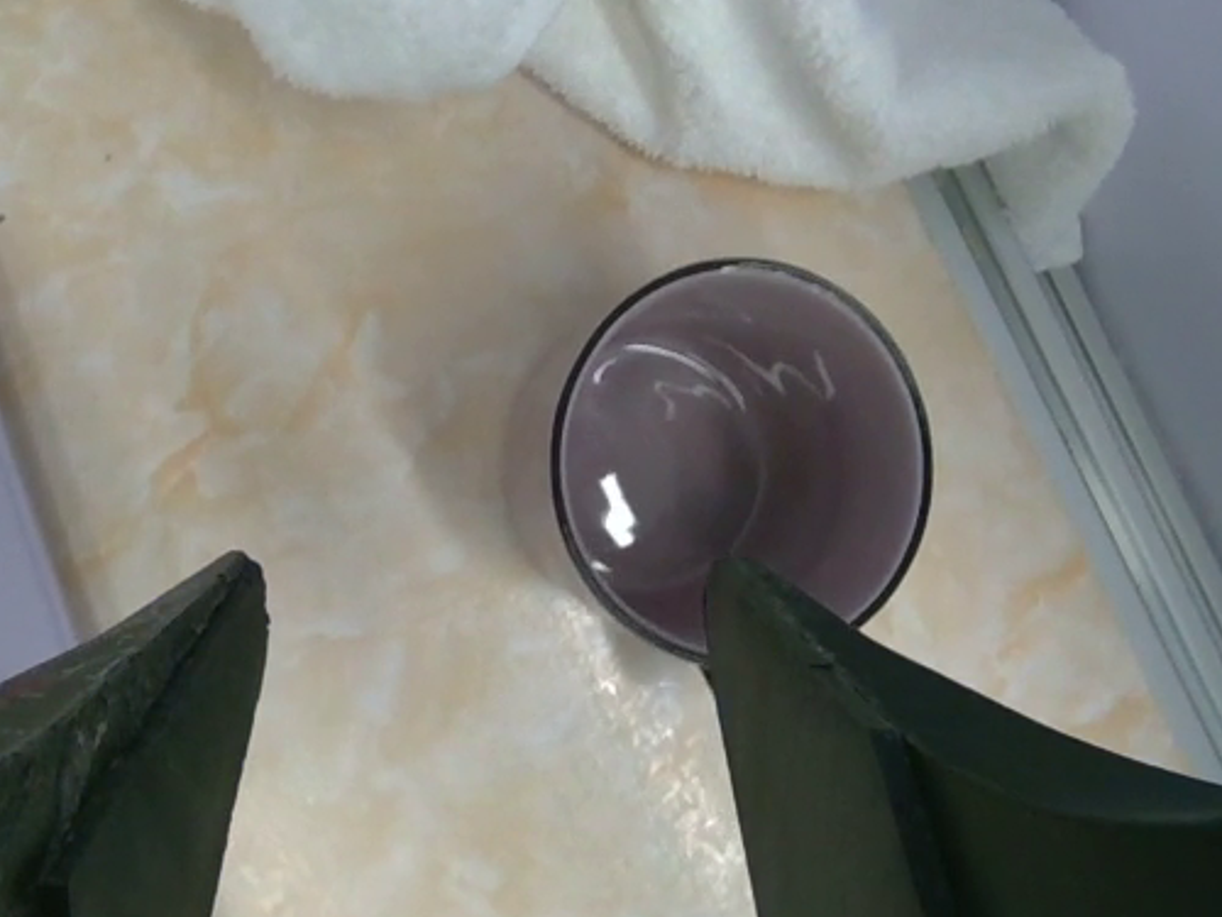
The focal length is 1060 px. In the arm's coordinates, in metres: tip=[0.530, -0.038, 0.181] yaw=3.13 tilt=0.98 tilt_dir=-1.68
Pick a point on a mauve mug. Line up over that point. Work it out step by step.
Mauve mug: pixel (722, 421)
Going straight down, the gripper lands at: (415, 556)
Offset right in the picture ≈ 0.089 m
Offset up in the picture ≈ 0.040 m
Picture right, in the arm's axes = (cos(yaw), sin(yaw)) = (cos(3.13), sin(3.13)) = (-1.000, 0.012)
Picture up, in the arm's axes = (-sin(yaw), cos(yaw)) = (-0.012, -1.000)
Move = offset right × picture right + offset up × picture up = 0.089 × (-1.000, 0.012) + 0.040 × (-0.012, -1.000) = (-0.089, -0.039) m
New position = tip + move = (0.530, -0.038) + (-0.089, -0.039) = (0.441, -0.077) m
Distance to move = √((-0.089)² + (-0.039)²) = 0.097 m
Lined up before the move (within 0.02 m)? 0.097 ≥ 0.02, so no
